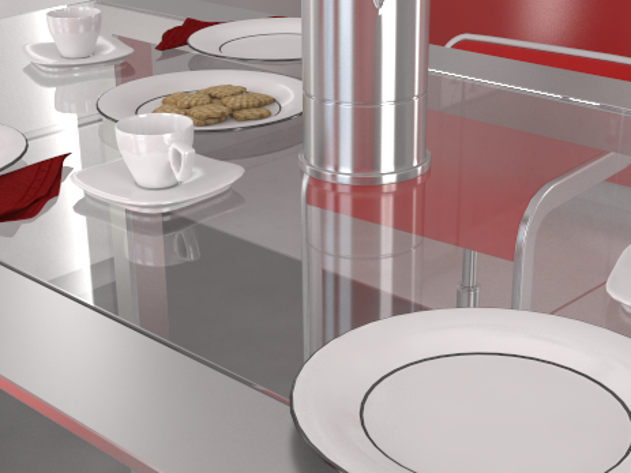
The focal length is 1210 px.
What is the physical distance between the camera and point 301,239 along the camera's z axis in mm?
875

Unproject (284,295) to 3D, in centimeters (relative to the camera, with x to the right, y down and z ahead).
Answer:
(-2, 4, 79)

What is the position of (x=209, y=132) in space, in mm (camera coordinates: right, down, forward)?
(-98, -95, 1112)

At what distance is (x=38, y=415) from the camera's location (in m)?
2.59

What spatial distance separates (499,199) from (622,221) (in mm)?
96

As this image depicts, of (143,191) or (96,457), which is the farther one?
(96,457)

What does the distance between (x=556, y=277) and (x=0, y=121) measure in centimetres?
60

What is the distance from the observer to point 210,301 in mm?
779

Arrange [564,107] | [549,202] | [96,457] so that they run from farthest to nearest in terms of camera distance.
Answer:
[96,457] → [564,107] → [549,202]

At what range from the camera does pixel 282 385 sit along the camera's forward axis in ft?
2.22

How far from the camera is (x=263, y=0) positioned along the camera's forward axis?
395cm

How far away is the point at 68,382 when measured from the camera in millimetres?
682

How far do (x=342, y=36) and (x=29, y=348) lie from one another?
37cm

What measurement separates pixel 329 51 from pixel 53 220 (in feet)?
0.82

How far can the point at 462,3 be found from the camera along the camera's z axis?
3829 mm

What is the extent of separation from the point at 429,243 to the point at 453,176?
5.7 inches

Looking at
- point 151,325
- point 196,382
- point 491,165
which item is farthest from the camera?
point 491,165

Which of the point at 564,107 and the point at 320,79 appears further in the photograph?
the point at 564,107

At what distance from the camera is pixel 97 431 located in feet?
2.08

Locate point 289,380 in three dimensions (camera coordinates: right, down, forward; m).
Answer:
(-0.01, 0.08, 0.68)

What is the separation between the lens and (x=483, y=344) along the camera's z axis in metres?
0.71

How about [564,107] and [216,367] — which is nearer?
[216,367]

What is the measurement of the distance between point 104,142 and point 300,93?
209mm
